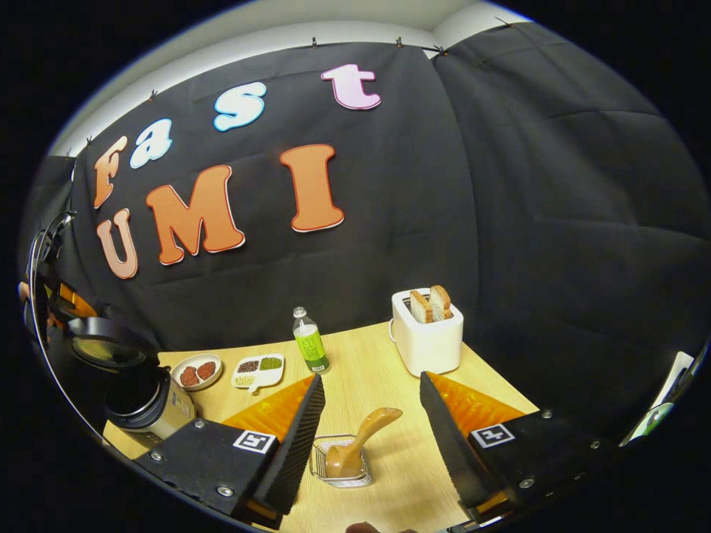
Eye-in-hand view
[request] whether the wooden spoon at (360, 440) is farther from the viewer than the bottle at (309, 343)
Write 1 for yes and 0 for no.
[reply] 0
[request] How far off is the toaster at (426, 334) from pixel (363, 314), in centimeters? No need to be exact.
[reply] about 41 centimeters
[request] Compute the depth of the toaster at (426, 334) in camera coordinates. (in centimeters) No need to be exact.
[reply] about 43 centimeters
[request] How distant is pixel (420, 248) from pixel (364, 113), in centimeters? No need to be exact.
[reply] about 58 centimeters
